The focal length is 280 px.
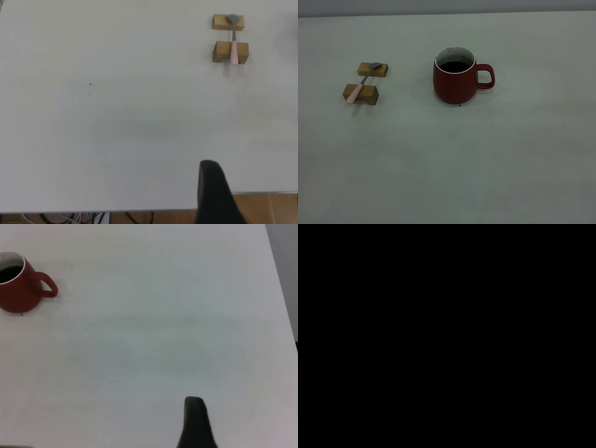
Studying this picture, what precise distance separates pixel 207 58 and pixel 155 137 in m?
0.20

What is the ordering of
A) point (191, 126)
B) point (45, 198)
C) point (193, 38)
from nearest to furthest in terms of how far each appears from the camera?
point (45, 198) → point (191, 126) → point (193, 38)

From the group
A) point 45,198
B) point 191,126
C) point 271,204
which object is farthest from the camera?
point 271,204

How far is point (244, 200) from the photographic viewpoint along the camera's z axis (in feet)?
4.39

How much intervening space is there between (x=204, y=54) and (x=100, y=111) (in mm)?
241

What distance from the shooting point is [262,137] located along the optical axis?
508 mm

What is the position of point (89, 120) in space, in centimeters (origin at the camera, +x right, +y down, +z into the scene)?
(-11.6, 1.0, 52.7)

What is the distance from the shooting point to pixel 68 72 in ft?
1.88

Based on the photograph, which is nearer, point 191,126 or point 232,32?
point 191,126

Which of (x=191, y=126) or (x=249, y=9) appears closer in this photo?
(x=191, y=126)

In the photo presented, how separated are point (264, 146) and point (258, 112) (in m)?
0.07

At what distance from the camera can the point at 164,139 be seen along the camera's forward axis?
0.51m

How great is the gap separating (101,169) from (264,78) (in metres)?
0.35

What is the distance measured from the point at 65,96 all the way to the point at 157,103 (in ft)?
0.58

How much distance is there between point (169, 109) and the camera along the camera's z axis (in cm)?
53.4

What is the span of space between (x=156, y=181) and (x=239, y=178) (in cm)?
13.8

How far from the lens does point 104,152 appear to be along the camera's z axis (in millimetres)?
501

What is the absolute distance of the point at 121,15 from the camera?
0.63 metres

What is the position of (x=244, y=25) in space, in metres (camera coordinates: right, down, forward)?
(0.199, -0.193, 0.616)

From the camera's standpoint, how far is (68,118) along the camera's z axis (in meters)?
0.53

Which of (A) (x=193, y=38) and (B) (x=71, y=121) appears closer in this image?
(B) (x=71, y=121)

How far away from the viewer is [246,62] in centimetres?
57.6

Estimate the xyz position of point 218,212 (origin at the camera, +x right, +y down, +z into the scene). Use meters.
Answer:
(0.020, 0.029, 0.086)
